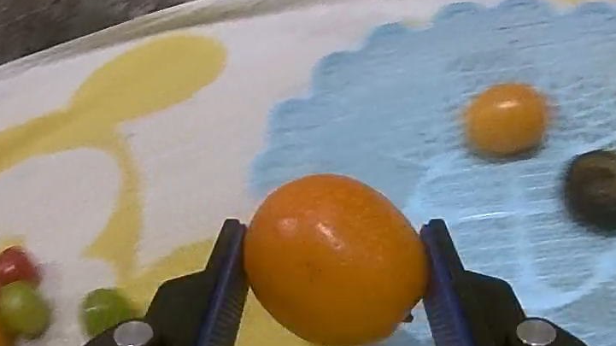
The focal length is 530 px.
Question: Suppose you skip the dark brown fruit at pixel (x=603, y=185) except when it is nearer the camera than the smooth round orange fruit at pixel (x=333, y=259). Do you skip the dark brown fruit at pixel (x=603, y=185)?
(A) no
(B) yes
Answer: B

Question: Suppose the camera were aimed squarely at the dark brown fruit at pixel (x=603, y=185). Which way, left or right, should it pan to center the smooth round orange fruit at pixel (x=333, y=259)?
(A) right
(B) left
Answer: B

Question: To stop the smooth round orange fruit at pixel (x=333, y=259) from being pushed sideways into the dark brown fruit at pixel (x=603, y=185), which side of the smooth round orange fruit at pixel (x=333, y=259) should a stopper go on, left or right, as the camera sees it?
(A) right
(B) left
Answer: A

